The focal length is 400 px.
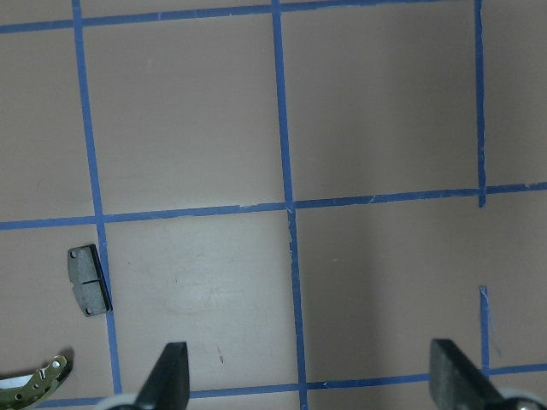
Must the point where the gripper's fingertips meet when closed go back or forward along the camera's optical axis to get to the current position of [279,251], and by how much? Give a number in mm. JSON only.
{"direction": "forward", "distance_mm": 342}

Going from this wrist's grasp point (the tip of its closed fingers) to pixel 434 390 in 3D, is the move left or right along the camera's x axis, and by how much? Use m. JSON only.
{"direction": "right", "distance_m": 0.044}

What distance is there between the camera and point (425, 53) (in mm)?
483

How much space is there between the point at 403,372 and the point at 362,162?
280 millimetres

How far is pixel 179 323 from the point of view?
0.51 metres

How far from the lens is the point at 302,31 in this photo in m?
0.48

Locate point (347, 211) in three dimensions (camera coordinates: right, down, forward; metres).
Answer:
(0.090, 0.006, 0.499)

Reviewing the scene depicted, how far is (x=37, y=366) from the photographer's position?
0.51m

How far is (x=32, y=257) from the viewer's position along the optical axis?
1.643 ft

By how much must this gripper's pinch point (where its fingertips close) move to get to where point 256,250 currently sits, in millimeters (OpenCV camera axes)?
(-36, -2, 342)

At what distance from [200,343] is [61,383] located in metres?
0.18

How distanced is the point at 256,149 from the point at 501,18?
0.34 m

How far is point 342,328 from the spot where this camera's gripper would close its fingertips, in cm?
37.3

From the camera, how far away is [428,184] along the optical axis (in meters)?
0.50

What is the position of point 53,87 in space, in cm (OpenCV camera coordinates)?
(-27.1, -14.5, 48.2)

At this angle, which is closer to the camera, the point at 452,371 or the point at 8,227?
the point at 452,371

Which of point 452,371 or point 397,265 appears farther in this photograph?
point 397,265

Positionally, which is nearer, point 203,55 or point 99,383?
point 203,55

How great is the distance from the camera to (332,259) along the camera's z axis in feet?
1.65

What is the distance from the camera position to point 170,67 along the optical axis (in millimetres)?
481

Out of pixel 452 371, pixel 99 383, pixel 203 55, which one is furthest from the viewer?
pixel 99 383

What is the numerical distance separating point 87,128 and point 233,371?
0.36 meters

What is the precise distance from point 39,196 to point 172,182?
0.547 ft

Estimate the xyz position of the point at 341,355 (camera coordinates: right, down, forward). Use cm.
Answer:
(8.5, 19.4, 51.6)

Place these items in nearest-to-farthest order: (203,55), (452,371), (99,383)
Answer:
(452,371)
(203,55)
(99,383)

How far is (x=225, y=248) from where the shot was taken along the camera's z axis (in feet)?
1.65

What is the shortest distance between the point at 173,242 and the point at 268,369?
0.679 ft
